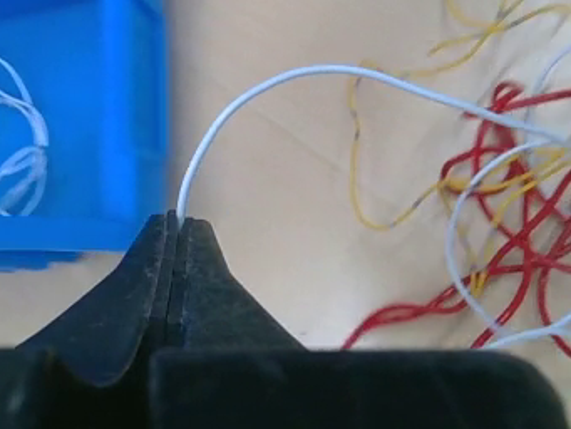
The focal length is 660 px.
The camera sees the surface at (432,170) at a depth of 0.276m.
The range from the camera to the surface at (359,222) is 0.282m.
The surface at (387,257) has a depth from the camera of 0.277m.
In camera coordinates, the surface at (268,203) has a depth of 0.293m.
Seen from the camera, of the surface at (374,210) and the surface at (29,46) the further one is the surface at (29,46).
